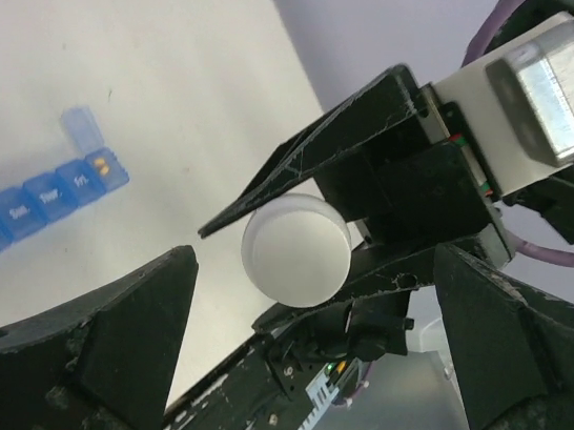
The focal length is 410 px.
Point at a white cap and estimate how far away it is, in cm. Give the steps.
Location: (295, 246)
Edge pixels: (283, 304), (310, 196)
Size in pixels = √((310 − 283)² + (304 − 196)²) = 111 px
Real size ≈ 4.6 cm
Depth = focal length × real size ÷ size in pixels = 410 × 4.6 ÷ 111 = 17.0 cm
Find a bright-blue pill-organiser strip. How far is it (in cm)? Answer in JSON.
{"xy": [20, 211], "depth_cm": 32.0}
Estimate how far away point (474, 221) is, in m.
0.18
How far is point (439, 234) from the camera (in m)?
0.20
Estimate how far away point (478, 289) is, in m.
0.10
